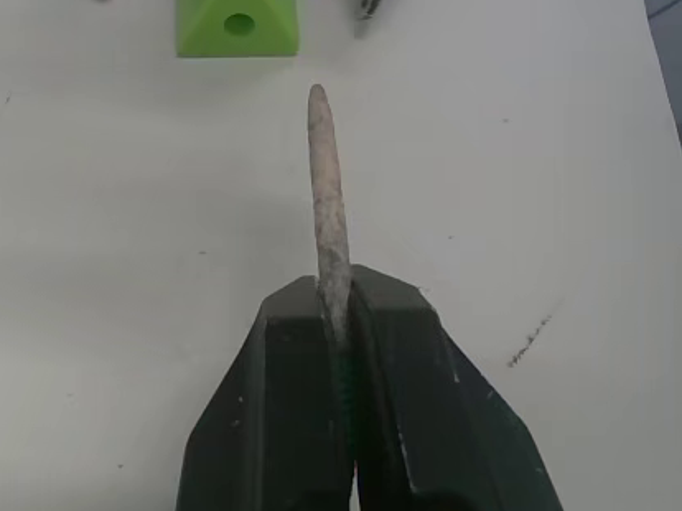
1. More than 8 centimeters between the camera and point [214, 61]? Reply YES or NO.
YES.
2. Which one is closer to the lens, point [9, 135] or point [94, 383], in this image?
Point [94, 383].
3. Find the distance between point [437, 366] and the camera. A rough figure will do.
7 centimeters.
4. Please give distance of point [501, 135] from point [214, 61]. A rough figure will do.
7 centimeters.
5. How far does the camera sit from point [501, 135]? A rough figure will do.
16 centimeters.
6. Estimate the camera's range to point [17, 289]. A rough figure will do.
13 centimeters.
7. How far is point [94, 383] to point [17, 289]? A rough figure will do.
3 centimeters.
